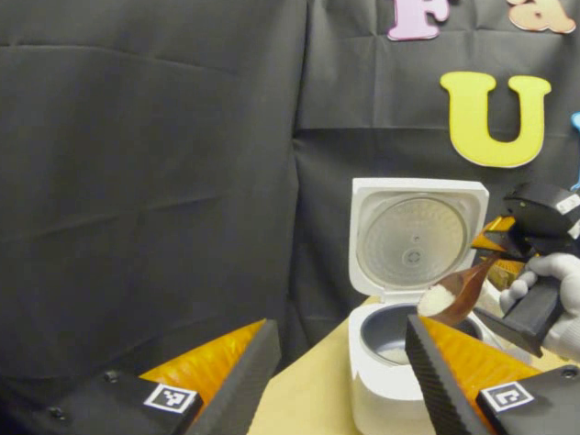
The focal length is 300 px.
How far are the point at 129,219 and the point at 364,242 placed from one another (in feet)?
1.791

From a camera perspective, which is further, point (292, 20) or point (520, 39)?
point (292, 20)

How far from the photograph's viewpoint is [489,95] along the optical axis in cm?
70.7

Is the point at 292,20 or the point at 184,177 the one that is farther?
the point at 292,20

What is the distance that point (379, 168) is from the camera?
37.71 inches

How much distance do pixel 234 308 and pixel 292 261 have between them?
1.141 ft

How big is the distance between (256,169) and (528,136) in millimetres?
897

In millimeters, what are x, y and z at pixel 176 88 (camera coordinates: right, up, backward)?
(-323, 380, -679)

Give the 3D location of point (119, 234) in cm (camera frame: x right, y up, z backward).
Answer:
(-41.3, -5.3, -61.9)

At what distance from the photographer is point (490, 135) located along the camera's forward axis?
73.4 cm

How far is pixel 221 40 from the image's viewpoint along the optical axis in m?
0.745

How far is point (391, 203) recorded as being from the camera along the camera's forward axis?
491 millimetres

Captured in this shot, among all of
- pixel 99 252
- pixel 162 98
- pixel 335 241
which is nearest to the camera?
pixel 99 252

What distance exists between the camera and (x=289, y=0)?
913 millimetres

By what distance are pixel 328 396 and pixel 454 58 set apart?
1.159m

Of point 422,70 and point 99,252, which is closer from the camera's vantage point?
point 99,252

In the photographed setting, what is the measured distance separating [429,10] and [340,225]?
1025 mm

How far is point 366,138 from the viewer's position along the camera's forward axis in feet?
3.164

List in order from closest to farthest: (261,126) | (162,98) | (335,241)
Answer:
(162,98) → (261,126) → (335,241)

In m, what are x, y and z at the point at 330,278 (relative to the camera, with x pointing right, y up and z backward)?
(0.152, -0.271, -1.107)

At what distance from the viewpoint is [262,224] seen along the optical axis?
3.220 ft

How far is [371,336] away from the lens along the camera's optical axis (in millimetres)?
511

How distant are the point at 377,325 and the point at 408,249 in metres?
0.185
